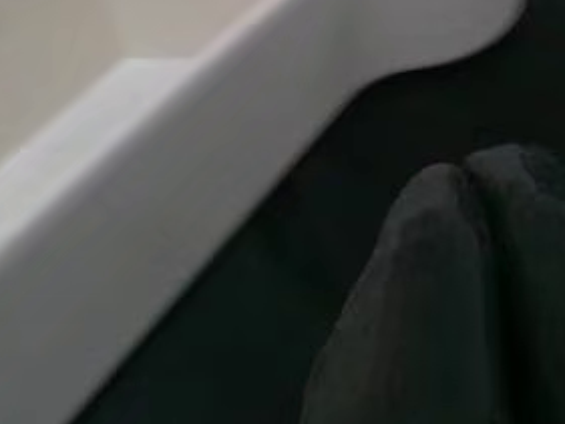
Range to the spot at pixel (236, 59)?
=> about 13.0 centimeters
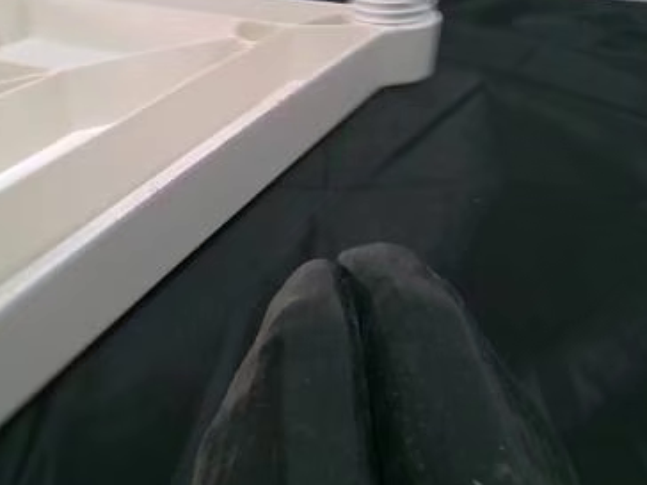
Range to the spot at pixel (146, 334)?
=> about 21.4 centimeters
